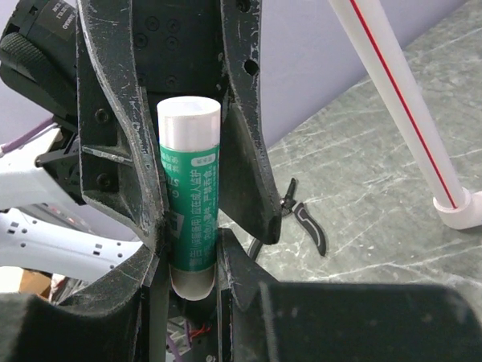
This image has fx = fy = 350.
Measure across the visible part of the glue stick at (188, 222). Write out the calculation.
Physical span: about 7.6 cm
Endpoints: (188, 96), (188, 299)
Apparent span = 299 - 96 = 203 px
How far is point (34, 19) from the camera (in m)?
0.208
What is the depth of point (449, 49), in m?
0.537
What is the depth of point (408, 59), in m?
0.582
